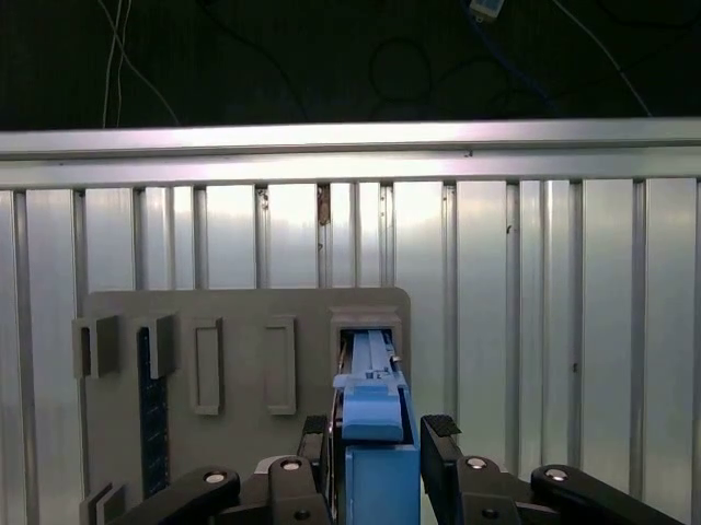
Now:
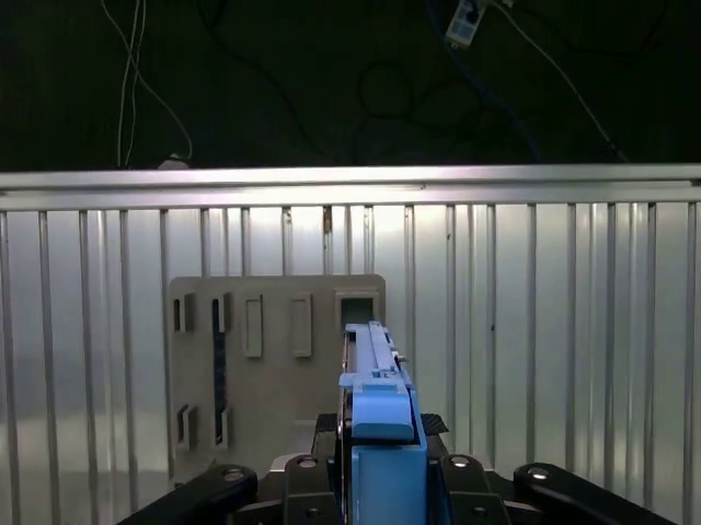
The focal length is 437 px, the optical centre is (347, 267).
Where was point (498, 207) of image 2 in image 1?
[587, 183]
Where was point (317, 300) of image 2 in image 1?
[303, 327]
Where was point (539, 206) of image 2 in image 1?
[651, 182]
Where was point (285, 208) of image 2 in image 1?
[260, 187]
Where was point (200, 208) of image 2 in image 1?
[134, 187]
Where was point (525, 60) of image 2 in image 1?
[560, 34]
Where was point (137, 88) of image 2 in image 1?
[123, 71]
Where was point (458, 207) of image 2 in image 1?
[524, 184]
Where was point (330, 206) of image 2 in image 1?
[328, 183]
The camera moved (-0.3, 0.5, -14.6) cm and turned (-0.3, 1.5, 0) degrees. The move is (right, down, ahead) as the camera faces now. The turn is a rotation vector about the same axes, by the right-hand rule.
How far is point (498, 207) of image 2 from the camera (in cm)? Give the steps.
Match in image 1: (587, 183)
Lens distortion: small
Without the rotation = (587, 183) rotated by (0.3, -1.5, 0) degrees = (573, 182)
Parallax in x = 573 - 498 = 75 px
Pixels from centre = 573 - 347 = 226 px
Depth = (focal length × move right - pixels from centre × move ahead) / parallax = (437 × (-0.3) - 226 × (-14.6)) / 75 = (-131.1 - (-3299.6)) / 75 = 3168.5 / 75 = 42.2 cm
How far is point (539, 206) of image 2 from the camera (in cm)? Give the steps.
Match in image 1: (651, 182)
Lens distortion: small
Without the rotation = (651, 182) rotated by (0.3, -1.5, 0) degrees = (635, 181)
Parallax in x = 635 - 539 = 96 px
Pixels from centre = 635 - 347 = 288 px
Depth = (focal length × move right - pixels from centre × move ahead) / parallax = (437 × (-0.3) - 288 × (-14.6)) / 96 = (-131.1 - (-4204.8)) / 96 = 4073.7 / 96 = 42.4 cm
